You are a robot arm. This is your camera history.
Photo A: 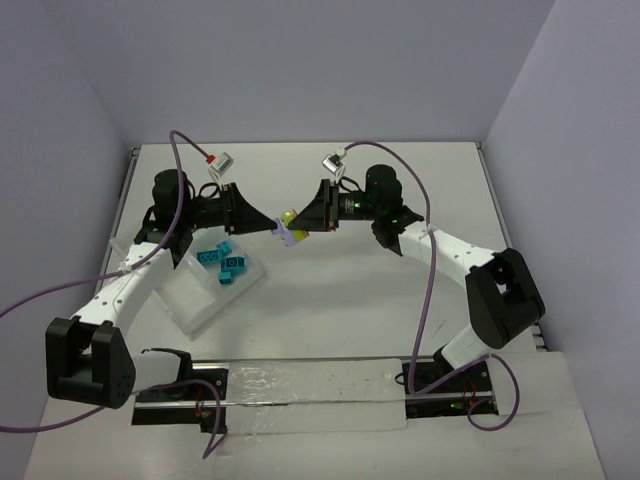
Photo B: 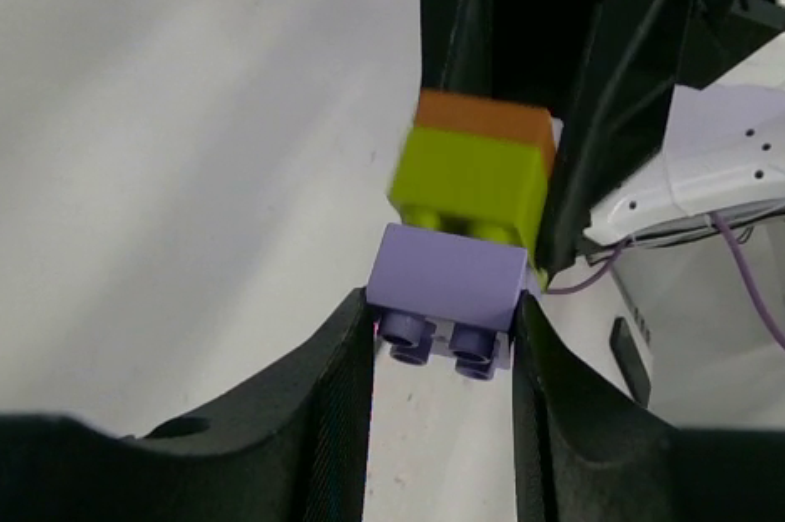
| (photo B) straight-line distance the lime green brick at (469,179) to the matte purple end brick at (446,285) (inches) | 1.0 |
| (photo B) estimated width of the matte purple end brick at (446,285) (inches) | 0.7 |
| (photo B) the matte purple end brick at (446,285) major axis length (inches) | 1.2 |
